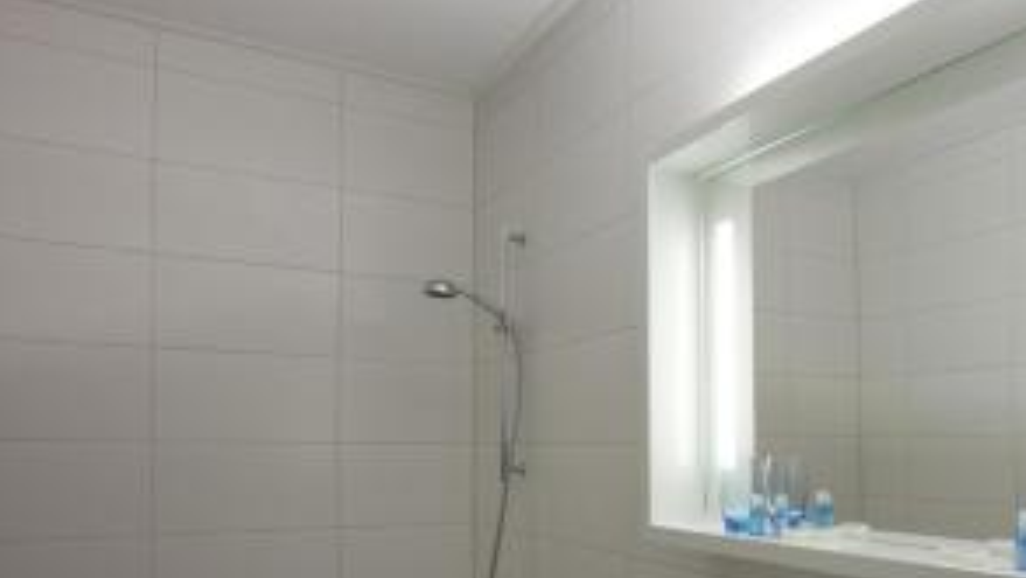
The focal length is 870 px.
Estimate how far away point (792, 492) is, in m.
1.44
